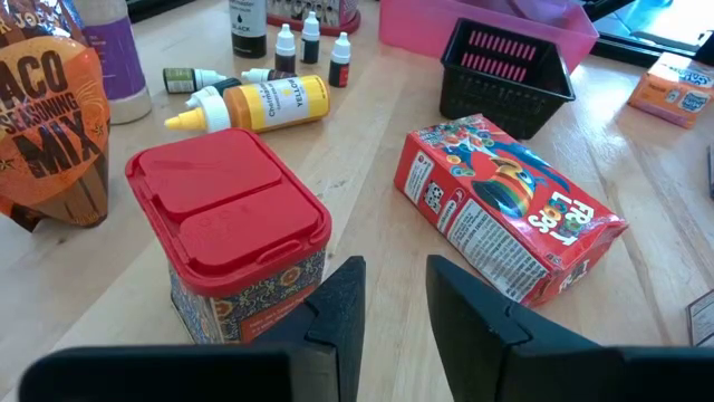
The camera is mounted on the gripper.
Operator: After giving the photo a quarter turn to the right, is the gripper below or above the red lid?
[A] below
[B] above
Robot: [A]
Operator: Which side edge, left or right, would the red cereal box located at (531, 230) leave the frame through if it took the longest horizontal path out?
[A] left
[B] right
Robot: [A]
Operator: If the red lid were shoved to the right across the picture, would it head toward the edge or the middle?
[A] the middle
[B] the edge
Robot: [A]
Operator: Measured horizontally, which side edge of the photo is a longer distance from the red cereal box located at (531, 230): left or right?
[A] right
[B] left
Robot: [B]
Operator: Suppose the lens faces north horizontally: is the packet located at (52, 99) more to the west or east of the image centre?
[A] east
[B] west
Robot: [B]
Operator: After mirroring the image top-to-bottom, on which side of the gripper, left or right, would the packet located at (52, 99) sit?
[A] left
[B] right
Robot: [A]
